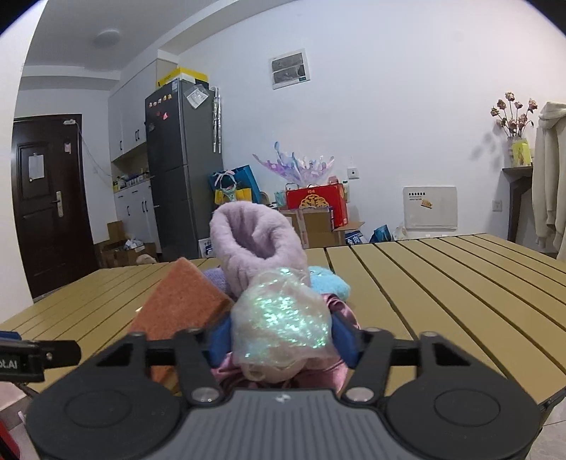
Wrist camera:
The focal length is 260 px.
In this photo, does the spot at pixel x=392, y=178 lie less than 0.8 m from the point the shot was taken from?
No

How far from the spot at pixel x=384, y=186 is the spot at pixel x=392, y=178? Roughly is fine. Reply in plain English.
It's about 0.1 m.

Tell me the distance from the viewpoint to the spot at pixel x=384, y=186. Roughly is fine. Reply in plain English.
It's about 1.9 m away.

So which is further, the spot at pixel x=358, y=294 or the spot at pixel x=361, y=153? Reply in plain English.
I'd go with the spot at pixel x=361, y=153.

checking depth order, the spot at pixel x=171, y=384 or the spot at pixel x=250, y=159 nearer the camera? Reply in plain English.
The spot at pixel x=171, y=384.

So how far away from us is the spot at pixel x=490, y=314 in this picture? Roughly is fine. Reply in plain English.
About 0.2 m from the camera.

